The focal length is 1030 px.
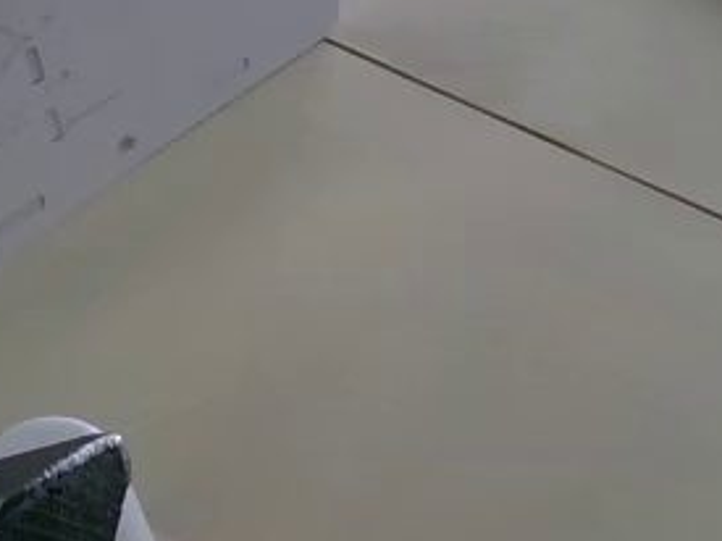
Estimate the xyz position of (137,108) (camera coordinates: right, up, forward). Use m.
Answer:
(-0.072, 0.052, 0.340)

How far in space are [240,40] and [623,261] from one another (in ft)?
0.495

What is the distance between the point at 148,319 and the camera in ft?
1.014

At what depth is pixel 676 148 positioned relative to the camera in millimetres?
359

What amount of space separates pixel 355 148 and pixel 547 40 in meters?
0.094

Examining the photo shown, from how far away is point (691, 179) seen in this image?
34.8cm

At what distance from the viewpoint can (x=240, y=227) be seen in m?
0.336

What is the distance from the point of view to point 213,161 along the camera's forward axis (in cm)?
35.8

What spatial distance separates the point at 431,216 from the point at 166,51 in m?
0.100

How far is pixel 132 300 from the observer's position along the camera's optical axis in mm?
314

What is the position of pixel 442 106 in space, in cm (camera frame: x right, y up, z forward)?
(2.9, 5.8, 37.6)

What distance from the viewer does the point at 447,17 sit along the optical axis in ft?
1.348

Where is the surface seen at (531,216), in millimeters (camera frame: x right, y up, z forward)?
(56, 17, 339)

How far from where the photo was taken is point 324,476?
27.0 centimetres

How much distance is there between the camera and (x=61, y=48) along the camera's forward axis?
30.3 cm
